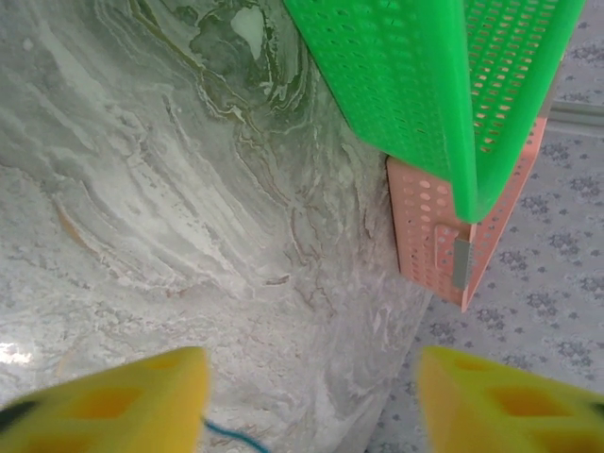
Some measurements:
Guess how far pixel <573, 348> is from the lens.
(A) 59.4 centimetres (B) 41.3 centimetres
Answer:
A
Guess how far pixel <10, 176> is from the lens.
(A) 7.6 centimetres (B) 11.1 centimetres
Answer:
B
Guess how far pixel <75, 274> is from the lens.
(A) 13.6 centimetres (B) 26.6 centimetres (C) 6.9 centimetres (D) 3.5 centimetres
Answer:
A
